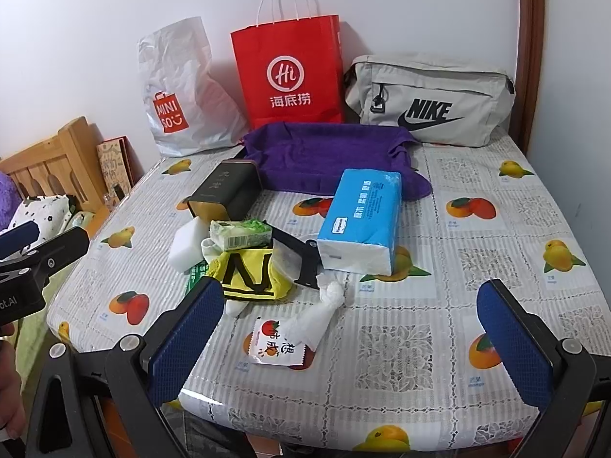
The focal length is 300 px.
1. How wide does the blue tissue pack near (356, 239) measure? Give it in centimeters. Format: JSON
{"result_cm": 9.0}
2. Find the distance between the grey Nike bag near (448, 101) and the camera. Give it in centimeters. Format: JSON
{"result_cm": 58.0}
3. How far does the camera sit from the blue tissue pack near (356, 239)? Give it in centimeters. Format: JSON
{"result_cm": 34.5}
